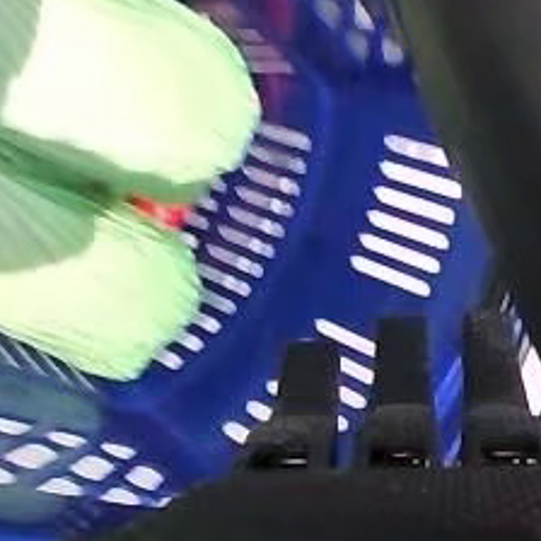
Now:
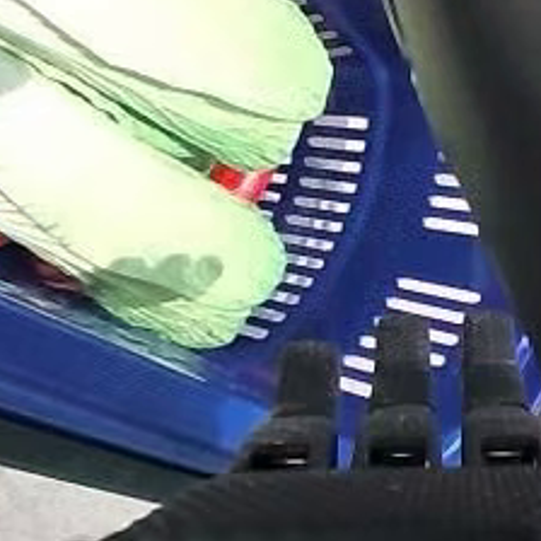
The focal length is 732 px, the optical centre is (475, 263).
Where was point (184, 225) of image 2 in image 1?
[82, 270]
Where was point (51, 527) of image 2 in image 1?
out of view
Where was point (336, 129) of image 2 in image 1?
[278, 145]
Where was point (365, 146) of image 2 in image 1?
[306, 168]
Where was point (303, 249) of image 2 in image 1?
[226, 276]
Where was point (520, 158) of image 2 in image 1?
on the gripper
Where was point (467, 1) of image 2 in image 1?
on the gripper
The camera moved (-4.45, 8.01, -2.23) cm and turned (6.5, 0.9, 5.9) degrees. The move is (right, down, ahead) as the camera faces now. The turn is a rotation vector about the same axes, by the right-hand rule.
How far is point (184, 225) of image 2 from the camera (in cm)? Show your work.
Match in image 1: (82, 270)
Lens distortion: small
Without the rotation = (82, 270) rotated by (-6.5, -0.9, -5.9) degrees = (70, 396)
Parallax in y = 396 − 225 = 171 px
Pixels from centre = 396 − 263 = 133 px
Depth = (focal length × move down − pixels from centre × move ahead) / parallax = (732 × 8.01 − 133 × (-2.23)) / 171 = (5863.32 − (-296.59)) / 171 = 6159.91 / 171 = 36.0 cm
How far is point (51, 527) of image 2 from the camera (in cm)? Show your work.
Match in image 1: out of view, so can't triangulate
Depth ≈ 48.1 cm
